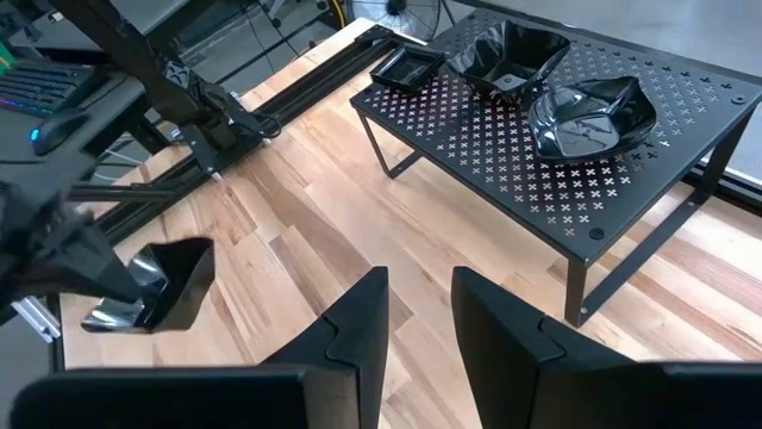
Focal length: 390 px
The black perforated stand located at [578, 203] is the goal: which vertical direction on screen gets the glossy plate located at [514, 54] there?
down
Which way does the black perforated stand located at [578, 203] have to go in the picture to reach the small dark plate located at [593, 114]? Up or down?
up
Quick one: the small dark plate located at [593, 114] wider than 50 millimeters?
yep
